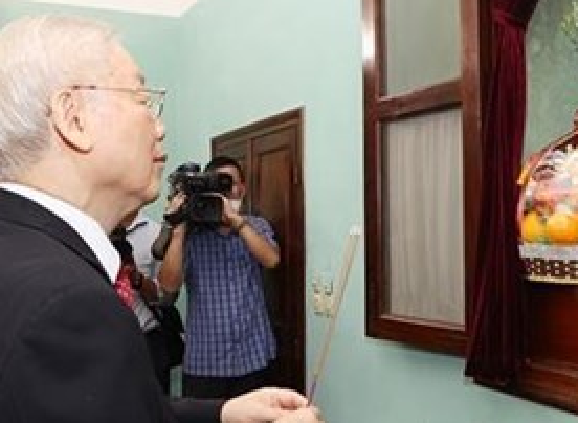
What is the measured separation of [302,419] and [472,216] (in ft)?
3.35

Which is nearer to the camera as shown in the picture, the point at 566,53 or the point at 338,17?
the point at 566,53

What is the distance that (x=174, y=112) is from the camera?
5.08 meters

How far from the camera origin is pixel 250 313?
3.16 meters

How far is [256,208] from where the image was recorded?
3.78 meters

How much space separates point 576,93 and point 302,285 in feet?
5.20

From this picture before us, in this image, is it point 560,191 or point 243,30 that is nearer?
point 560,191

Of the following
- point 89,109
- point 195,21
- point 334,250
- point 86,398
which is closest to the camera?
point 86,398

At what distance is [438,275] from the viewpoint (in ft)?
7.20

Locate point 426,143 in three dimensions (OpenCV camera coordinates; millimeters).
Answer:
(419, -206, 2242)

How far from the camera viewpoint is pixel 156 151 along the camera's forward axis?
112cm

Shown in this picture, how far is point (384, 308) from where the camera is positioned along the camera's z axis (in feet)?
7.91

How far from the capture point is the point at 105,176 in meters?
1.06

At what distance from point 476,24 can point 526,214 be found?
523 millimetres

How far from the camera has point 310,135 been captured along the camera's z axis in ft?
10.5

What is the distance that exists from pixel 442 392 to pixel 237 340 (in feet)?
3.55

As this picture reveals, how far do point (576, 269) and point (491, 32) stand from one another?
661mm

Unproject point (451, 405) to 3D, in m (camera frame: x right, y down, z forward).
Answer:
(0.50, 0.60, 2.24)

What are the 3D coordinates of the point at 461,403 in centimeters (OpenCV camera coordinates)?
(52, 58, 219)

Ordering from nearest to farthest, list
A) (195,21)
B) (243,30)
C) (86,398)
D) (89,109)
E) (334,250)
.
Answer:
(86,398), (89,109), (334,250), (243,30), (195,21)

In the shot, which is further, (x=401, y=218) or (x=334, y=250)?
(x=334, y=250)

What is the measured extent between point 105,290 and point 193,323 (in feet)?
7.78

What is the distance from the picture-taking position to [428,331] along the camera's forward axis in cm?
215
